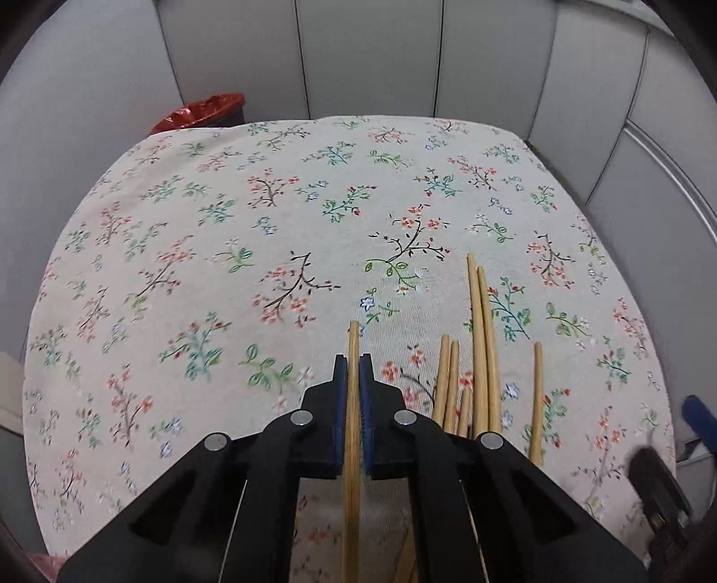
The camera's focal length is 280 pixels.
distance the red-lined bin at pixel (201,112) and the table at pixel (223,224)
About 64.8 centimeters.
How far away does the table at pixel (223,224) sit from the point where this was shot?
About 20.9 centimeters.
does the red-lined bin at pixel (201,112) sit further than 100 centimeters away from the lens
No.
Say which is more distant from the camera: point (439,481) or point (375,138).
Point (375,138).
Need depth of point (199,104) from the camera.
About 54.9 centimeters.
distance camera point (301,519)
About 10.5 centimeters.
What's the depth of point (325,231) in this frame?
About 19.9 centimeters.
Of the two, point (482,442) and point (293,376), which one is farther back?
Point (293,376).
